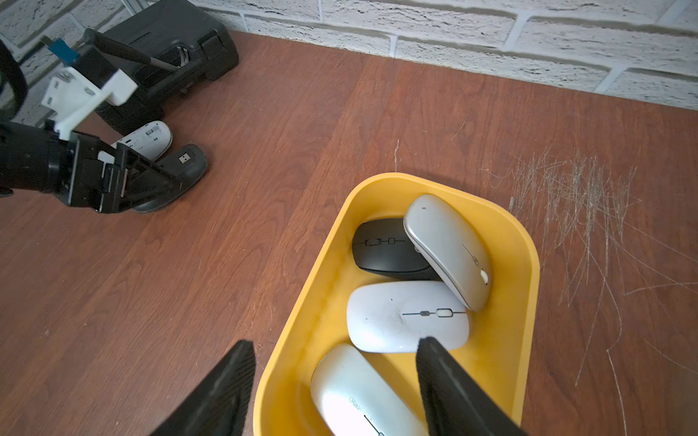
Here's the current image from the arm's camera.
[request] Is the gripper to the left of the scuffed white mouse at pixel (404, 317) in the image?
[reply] Yes
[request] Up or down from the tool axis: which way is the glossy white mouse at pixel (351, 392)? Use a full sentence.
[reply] To aim directly at the glossy white mouse at pixel (351, 392), the end effector must shift, in its own frame, down.
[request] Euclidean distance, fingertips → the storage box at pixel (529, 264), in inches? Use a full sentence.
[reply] The distance from the fingertips to the storage box at pixel (529, 264) is 7.1 in.
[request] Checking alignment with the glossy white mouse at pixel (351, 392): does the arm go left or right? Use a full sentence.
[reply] Relative to the gripper, the glossy white mouse at pixel (351, 392) is on the right.
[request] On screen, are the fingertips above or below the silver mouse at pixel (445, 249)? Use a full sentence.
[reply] In the photo, the fingertips are below the silver mouse at pixel (445, 249).
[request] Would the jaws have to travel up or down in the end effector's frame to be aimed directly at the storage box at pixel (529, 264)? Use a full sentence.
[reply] To aim directly at the storage box at pixel (529, 264), the end effector must shift, in its own frame, down.
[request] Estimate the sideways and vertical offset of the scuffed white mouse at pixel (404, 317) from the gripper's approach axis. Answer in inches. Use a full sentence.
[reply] The in-plane displacement from the gripper axis to the scuffed white mouse at pixel (404, 317) amounts to 2.3 in to the right and 3.5 in down.
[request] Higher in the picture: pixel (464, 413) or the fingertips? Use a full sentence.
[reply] In the picture, the fingertips appear higher than pixel (464, 413).
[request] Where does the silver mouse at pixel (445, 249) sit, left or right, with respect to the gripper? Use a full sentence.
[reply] The silver mouse at pixel (445, 249) lies to the gripper's right.
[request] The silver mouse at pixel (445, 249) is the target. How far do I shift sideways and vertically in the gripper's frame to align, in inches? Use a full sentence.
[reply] In gripper coordinates, pointing the fingers straight at the silver mouse at pixel (445, 249) calls for a shift of 3.6 in to the right and 1.2 in down.
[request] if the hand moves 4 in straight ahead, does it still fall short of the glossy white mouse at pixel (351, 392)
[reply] No
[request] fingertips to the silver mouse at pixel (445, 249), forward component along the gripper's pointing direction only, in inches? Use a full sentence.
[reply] In the gripper's forward direction, the gap from the tips to the silver mouse at pixel (445, 249) measures 4.5 in.
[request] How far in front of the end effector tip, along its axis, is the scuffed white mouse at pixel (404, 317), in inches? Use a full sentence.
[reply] The forward offset of the scuffed white mouse at pixel (404, 317) from the gripper's fingertips along the gripper's pointing direction is 3.8 in.
